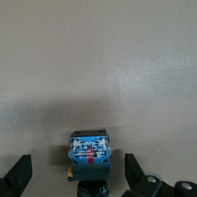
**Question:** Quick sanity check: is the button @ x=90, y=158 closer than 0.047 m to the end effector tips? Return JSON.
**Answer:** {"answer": true}

